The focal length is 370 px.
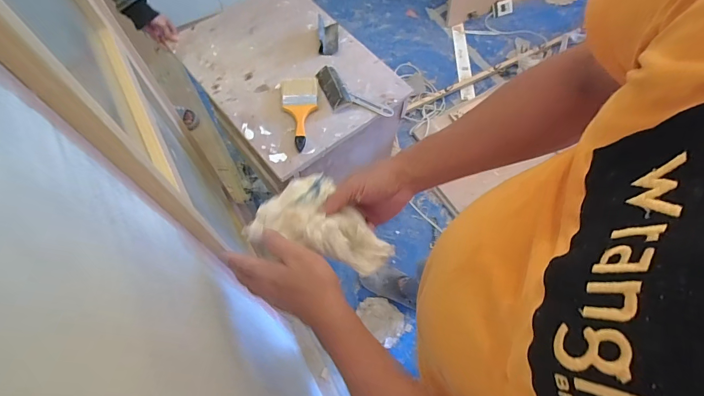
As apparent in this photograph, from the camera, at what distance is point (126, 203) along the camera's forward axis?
0.329 m

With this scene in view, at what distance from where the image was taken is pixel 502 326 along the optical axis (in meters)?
0.252

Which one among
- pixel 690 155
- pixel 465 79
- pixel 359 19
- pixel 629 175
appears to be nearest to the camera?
pixel 690 155

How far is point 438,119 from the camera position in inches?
62.95

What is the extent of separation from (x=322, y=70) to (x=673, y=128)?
0.911m

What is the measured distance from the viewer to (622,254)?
169 millimetres

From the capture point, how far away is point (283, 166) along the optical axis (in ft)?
2.967

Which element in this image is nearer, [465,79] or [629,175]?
[629,175]

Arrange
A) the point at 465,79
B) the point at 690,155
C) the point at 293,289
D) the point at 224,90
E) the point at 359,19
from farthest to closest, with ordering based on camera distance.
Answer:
1. the point at 359,19
2. the point at 465,79
3. the point at 224,90
4. the point at 293,289
5. the point at 690,155

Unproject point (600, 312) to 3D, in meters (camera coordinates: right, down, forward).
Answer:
(0.112, 0.052, 0.163)

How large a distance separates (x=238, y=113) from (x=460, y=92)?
1.178m

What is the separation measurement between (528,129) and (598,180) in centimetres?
20.3

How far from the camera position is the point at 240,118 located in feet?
3.148

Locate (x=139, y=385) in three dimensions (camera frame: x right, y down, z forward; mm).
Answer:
(-113, 100, 195)

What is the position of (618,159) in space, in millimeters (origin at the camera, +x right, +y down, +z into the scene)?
(151, -22, 208)

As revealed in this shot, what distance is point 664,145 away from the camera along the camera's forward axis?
0.598 feet

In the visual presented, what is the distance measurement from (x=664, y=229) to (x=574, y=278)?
1.73 inches

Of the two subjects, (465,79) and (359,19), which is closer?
(465,79)

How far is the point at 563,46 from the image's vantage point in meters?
1.943

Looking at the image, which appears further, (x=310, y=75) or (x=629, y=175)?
(x=310, y=75)

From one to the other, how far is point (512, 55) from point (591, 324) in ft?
6.588

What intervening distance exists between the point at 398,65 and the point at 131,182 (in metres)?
1.684

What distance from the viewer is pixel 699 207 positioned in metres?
0.155
